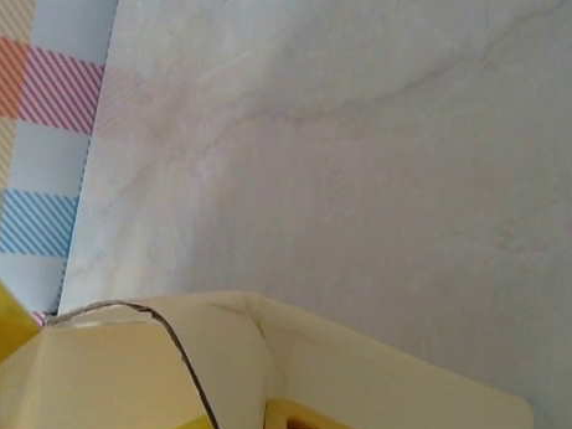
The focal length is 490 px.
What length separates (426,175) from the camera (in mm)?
202

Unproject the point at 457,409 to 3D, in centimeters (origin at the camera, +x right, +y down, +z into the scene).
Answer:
(4.8, 5.5, 13.6)

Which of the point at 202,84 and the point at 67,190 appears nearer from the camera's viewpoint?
the point at 202,84

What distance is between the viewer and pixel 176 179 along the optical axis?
0.38 metres

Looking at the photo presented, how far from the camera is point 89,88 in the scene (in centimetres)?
60.3

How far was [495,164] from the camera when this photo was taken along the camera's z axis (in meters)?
0.18

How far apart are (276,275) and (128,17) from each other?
1.228ft

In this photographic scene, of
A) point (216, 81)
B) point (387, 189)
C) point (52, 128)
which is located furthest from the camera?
point (52, 128)

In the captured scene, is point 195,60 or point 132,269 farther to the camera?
point 132,269

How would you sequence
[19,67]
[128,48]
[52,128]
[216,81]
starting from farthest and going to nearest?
[52,128] > [19,67] > [128,48] > [216,81]

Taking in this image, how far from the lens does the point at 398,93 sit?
0.22m

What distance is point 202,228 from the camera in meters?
0.34

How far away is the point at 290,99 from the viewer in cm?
27.7

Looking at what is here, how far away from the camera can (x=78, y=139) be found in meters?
0.61

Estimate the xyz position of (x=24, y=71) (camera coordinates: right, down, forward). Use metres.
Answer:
(-0.304, -0.167, 0.555)

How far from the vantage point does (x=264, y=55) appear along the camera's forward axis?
11.90 inches

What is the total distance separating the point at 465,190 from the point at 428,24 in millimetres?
74

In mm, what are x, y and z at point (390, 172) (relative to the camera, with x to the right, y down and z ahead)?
(45, -18, 216)

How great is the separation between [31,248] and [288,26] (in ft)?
1.65

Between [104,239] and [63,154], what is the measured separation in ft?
0.60

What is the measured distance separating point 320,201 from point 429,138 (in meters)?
0.07

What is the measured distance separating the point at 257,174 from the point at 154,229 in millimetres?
146

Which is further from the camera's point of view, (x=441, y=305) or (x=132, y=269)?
(x=132, y=269)
